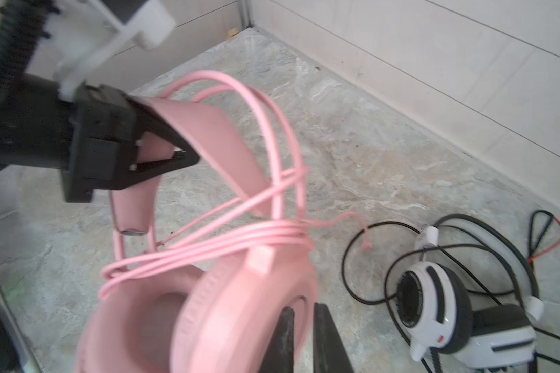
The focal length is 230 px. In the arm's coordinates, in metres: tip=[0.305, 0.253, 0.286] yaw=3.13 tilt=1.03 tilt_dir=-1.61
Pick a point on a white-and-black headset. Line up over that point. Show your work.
White-and-black headset: pixel (433, 307)
Where the gripper would land: (292, 336)
Error right in the picture: about 0.165 m
Error up in the picture: about 0.023 m
Picture right, in the arm's axes = (cos(yaw), sin(yaw)) = (cos(3.13), sin(3.13)) = (-1.000, 0.012)
Picture up, in the arm's axes = (-sin(yaw), cos(yaw)) = (-0.012, -1.000)
Move = error right * picture right + error up * picture up = 0.165 * (-1.000, 0.012) + 0.023 * (-0.012, -1.000) = (-0.165, -0.021) m
Goal = tip + move = (0.305, 0.253) + (-0.165, -0.021) = (0.140, 0.232) m
Distance to move = sqrt((-0.165)^2 + (-0.021)^2) = 0.166 m
Already lined up (within 0.02 m)? 0.166 >= 0.02, so no
